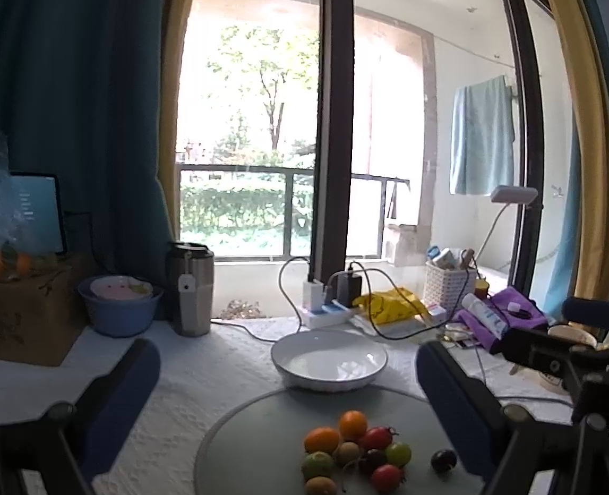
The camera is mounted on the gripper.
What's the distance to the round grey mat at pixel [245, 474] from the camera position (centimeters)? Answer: 26.1 centimeters
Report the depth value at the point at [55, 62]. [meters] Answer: 0.410 meters
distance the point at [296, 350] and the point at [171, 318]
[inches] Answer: 10.1 inches
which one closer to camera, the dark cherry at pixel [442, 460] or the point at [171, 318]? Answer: the dark cherry at pixel [442, 460]
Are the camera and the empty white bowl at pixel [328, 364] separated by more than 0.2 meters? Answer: yes
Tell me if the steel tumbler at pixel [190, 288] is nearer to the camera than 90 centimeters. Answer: yes
